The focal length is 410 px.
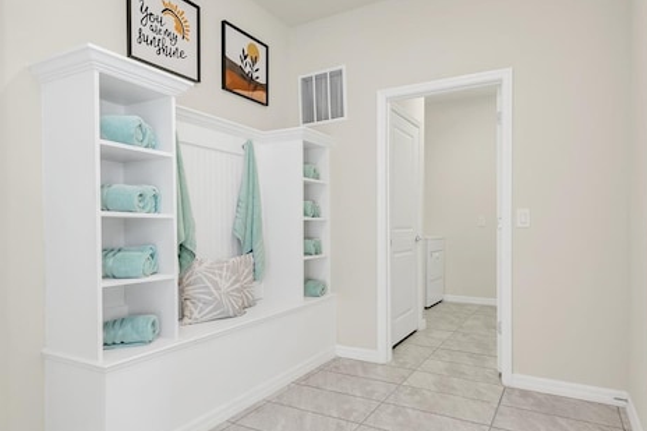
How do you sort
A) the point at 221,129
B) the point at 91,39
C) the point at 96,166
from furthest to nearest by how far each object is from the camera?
the point at 221,129 > the point at 91,39 > the point at 96,166

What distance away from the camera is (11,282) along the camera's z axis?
1.79m

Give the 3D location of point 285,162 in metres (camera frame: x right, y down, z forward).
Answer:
(-0.28, -0.39, 3.07)

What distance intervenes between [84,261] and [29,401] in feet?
2.22

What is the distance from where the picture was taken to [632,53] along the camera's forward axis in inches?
88.4

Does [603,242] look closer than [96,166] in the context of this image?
No

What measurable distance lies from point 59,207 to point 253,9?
2185 mm

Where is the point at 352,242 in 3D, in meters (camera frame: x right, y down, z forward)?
(0.23, 0.21, 3.25)

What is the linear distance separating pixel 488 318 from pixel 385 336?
192 centimetres

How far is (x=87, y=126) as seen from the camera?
1.78m

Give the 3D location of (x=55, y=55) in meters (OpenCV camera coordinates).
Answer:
(-1.14, -0.68, 1.81)

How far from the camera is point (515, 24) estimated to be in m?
2.66

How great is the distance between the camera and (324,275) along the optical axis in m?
3.30

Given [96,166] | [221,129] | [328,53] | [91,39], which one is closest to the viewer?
[96,166]

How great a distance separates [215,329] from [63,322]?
0.70 m

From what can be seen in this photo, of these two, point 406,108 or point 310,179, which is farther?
point 406,108

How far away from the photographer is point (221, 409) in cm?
221

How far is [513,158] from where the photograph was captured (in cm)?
263

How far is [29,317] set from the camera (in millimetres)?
1842

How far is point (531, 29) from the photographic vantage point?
260 cm

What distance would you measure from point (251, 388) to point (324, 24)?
285 centimetres

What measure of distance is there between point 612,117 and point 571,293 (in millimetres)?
1077

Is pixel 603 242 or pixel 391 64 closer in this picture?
pixel 603 242
